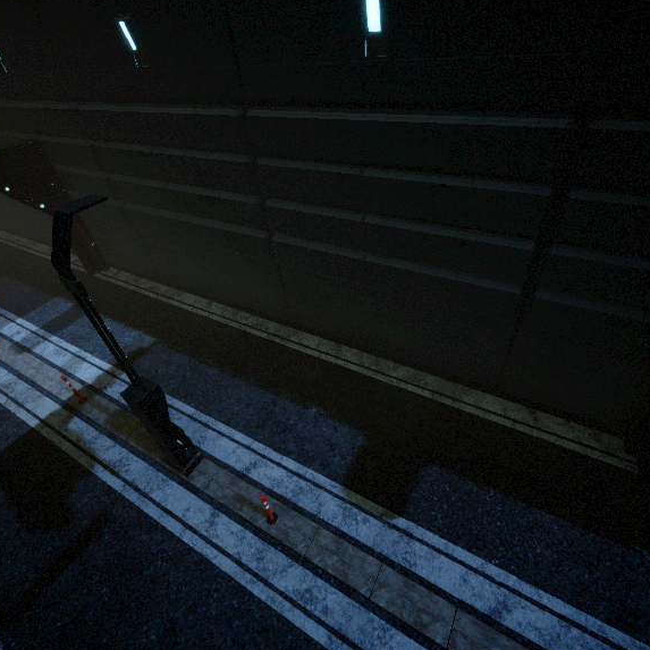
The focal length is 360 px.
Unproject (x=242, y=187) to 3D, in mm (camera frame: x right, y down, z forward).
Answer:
(-1943, -3257, 8488)

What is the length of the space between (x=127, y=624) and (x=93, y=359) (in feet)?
23.5

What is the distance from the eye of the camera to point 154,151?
9.28 m

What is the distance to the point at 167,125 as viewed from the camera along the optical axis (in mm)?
8466

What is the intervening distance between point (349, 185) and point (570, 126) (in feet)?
11.9

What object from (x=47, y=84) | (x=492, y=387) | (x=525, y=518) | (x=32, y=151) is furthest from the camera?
(x=32, y=151)

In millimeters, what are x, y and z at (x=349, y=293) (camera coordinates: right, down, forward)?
(645, -823, 9150)

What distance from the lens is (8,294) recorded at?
14144mm

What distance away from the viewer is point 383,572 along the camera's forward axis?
6.24 metres

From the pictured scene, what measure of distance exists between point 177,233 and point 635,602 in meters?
12.8

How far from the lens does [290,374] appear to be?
972cm

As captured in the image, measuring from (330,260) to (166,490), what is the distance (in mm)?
6052

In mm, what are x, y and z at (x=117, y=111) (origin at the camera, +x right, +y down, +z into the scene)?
(-5215, -5387, 9042)

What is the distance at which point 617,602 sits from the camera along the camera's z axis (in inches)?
222

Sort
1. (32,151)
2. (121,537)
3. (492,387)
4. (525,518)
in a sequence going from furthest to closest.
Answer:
1. (32,151)
2. (492,387)
3. (121,537)
4. (525,518)

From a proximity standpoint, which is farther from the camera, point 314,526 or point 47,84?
point 47,84

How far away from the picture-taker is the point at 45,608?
252 inches

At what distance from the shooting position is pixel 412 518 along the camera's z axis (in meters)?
6.82

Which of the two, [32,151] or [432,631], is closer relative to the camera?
[432,631]

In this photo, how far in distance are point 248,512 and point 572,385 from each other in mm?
7034

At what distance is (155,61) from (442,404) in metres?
10.0

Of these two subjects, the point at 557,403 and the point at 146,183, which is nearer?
the point at 557,403

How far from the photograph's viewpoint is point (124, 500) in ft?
25.1
